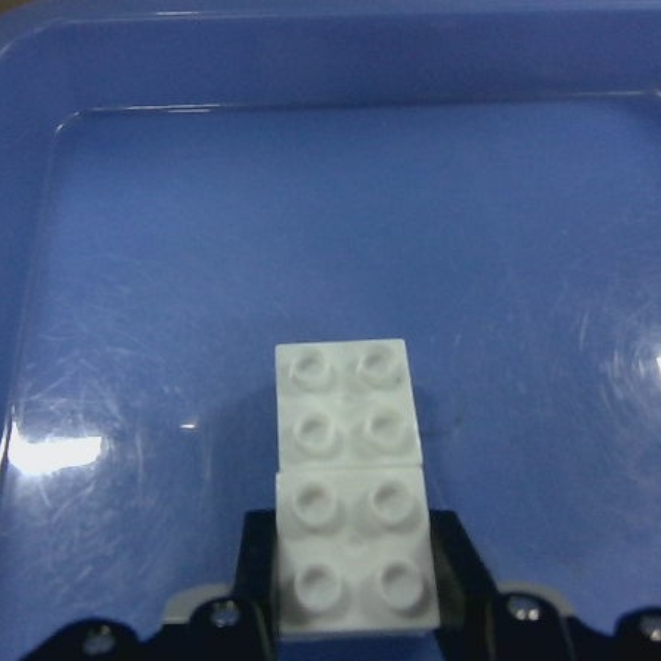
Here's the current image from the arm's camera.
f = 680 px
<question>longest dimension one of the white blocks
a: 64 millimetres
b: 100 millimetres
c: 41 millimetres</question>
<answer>a</answer>
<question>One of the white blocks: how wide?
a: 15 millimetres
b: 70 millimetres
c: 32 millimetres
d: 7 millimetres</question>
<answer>c</answer>
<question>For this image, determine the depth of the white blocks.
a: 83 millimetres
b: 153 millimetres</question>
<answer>b</answer>
